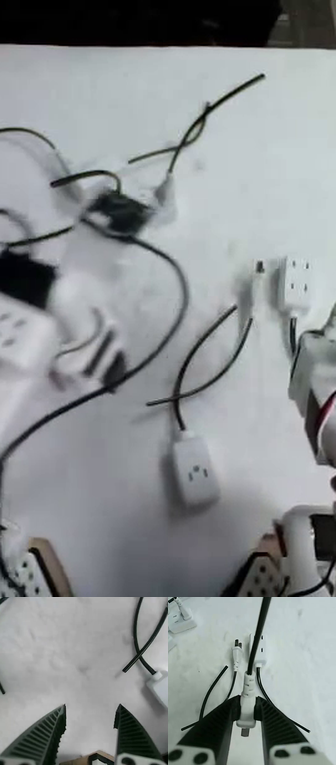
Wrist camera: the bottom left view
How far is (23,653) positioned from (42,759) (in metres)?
0.124

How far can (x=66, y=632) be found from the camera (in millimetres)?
162

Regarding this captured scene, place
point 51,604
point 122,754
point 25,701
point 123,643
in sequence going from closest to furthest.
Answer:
1. point 122,754
2. point 51,604
3. point 123,643
4. point 25,701

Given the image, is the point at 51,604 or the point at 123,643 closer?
the point at 51,604

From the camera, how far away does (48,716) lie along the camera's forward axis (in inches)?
4.25

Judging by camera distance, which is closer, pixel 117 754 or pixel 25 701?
pixel 117 754

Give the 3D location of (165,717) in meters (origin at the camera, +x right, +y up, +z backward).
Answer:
(0.105, -0.047, -0.216)

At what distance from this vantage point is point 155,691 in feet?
0.591

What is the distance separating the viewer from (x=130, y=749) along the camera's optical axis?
0.277ft

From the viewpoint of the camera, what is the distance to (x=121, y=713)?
11.5cm

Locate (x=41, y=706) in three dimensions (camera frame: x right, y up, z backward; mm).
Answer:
(-53, -32, -195)

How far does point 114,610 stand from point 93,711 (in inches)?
4.65

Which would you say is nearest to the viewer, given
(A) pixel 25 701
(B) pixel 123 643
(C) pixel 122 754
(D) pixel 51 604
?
(C) pixel 122 754

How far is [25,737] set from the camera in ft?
0.291

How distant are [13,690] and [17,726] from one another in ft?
0.172

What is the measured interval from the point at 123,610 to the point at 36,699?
0.450 ft

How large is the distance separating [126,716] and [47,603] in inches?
4.87

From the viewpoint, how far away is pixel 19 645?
16.6cm

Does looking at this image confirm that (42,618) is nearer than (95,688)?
Yes

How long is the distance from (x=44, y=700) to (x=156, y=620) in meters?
0.150

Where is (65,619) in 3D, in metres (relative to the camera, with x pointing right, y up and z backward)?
(-0.019, 0.061, -0.157)

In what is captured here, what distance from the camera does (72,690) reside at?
18.9 cm

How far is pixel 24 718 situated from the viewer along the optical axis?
202 millimetres
